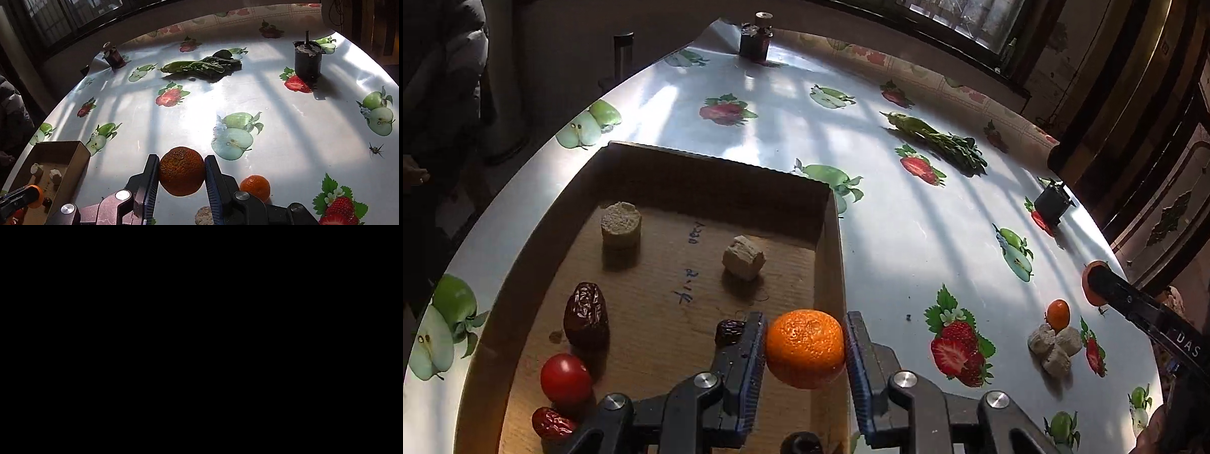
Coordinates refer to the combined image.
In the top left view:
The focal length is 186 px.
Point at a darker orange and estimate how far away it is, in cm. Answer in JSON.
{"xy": [182, 171], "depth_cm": 10.5}
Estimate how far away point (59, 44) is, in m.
1.574
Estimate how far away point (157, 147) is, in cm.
29.4
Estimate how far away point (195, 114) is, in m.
0.323
